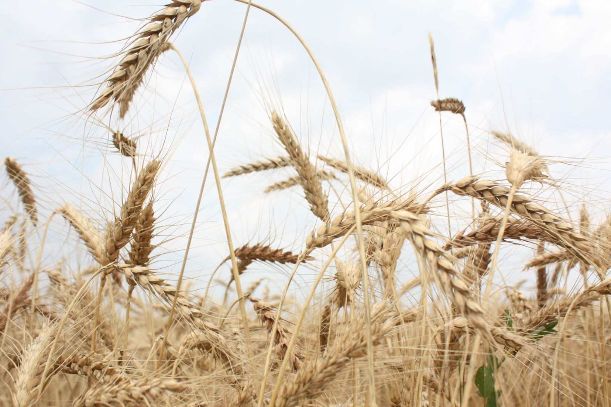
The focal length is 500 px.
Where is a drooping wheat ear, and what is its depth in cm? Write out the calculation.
Pixel: (524, 211)
Endpoints: (461, 179), (590, 245)
Span in the image = √((590 - 461)² + (245 - 179)²) = 145 px
True span ≈ 8.0 cm
Depth = focal length · true span / span in the image = 500 · 8.0 / 145 = 27.6 cm
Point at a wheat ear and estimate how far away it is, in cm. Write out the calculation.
Pixel: (302, 168)
Endpoints: (273, 111), (326, 218)
Span in the image = √((326 - 273)² + (218 - 111)²) = 119 px
True span ≈ 9.3 cm
Depth = focal length · true span / span in the image = 500 · 9.3 / 119 = 39.1 cm
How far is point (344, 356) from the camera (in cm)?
23.1
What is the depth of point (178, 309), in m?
0.284
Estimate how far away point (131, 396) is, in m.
0.216
